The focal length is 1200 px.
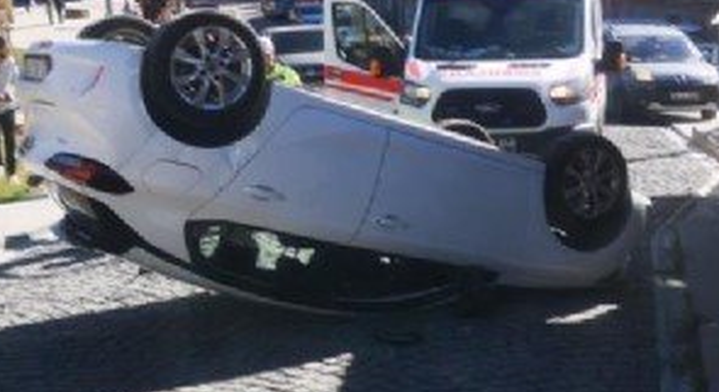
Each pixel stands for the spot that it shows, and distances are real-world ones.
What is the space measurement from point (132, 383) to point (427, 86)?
6.78 m

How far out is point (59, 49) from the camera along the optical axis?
7640mm

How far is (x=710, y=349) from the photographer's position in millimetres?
7522

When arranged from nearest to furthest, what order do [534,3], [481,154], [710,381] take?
[710,381]
[481,154]
[534,3]

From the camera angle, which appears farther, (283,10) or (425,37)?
(283,10)

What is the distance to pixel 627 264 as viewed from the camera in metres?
9.91

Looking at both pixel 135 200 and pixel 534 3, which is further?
pixel 534 3

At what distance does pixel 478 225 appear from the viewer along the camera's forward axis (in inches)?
334

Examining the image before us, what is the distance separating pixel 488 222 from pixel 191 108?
7.80ft

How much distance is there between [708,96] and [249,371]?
1436cm

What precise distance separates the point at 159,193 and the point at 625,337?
3229mm

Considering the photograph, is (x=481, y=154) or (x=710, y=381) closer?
(x=710, y=381)

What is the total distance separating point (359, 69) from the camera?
1732 centimetres

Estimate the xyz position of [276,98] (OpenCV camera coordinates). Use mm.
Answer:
(-532, -631, 7745)

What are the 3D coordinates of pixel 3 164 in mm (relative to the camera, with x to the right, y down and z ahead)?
(-4472, -411, 15344)

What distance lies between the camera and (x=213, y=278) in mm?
7995

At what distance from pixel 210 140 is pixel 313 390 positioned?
1650 mm

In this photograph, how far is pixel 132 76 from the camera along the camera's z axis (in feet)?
24.1

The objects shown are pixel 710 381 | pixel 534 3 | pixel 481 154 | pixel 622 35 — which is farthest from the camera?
pixel 622 35

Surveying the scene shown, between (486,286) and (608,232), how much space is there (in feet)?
3.84

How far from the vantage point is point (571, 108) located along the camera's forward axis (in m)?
13.2

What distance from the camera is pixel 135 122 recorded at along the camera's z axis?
24.2 feet

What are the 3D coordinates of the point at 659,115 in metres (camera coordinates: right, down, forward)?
(5.16, -1.38, 20.38)
